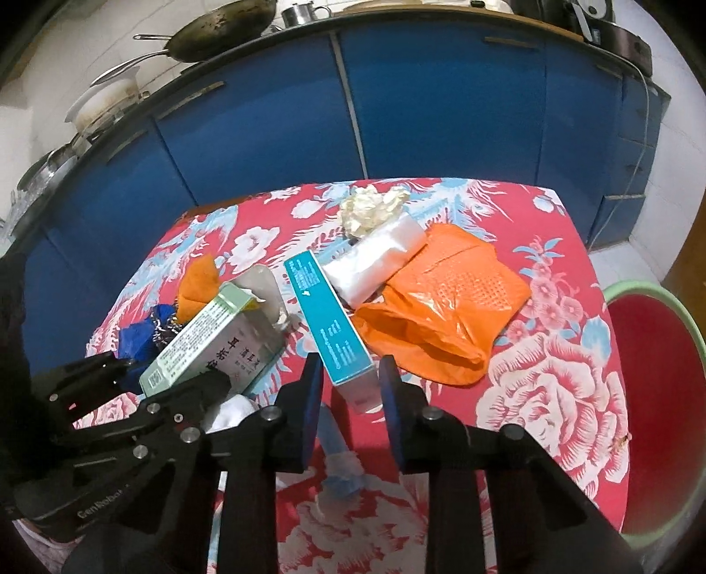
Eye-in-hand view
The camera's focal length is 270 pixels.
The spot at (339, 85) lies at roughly 390 mm from the camera.
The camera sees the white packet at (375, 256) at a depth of 177 mm.
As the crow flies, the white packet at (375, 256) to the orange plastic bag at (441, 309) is 56 mm.
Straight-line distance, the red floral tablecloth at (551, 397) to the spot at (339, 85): 534 mm.
